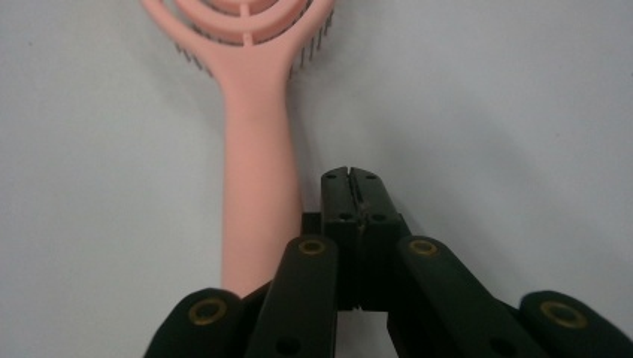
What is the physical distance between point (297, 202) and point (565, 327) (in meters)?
0.06

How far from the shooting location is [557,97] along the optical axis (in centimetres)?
13.5

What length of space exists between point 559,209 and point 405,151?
6.3 cm

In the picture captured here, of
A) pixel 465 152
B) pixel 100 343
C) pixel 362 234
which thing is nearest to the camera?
pixel 362 234

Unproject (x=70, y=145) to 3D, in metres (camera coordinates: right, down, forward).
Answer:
(-0.093, -0.013, 0.122)

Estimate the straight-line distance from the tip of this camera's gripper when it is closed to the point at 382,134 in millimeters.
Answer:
33

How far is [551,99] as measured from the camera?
0.14 meters

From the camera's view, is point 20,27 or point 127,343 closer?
point 127,343

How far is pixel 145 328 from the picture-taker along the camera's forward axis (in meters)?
0.11

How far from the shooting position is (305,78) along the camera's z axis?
0.434 feet

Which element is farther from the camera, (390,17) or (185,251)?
(390,17)

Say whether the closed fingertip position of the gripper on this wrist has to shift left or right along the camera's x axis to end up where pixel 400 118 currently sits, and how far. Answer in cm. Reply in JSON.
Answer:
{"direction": "right", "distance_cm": 2.5}

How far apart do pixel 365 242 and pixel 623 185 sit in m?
0.12

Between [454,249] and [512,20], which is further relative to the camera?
[512,20]

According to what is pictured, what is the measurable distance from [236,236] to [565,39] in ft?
0.53

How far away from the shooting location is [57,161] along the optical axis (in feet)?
0.39

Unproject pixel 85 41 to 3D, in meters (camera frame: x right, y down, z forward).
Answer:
(-0.094, -0.056, 0.132)

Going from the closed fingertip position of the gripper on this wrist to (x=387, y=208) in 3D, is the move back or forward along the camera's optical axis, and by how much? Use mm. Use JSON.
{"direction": "back", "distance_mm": 32}

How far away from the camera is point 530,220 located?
123mm

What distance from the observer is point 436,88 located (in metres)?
0.13

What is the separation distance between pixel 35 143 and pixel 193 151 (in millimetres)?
59

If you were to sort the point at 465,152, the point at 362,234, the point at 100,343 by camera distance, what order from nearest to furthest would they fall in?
the point at 362,234 < the point at 100,343 < the point at 465,152

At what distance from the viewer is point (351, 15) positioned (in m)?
0.14

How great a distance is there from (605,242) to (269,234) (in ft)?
0.42

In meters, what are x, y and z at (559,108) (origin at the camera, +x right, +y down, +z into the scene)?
(0.101, -0.029, 0.134)

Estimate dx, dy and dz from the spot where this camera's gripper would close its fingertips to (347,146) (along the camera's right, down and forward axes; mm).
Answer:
(3, -19, 14)

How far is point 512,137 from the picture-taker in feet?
0.43
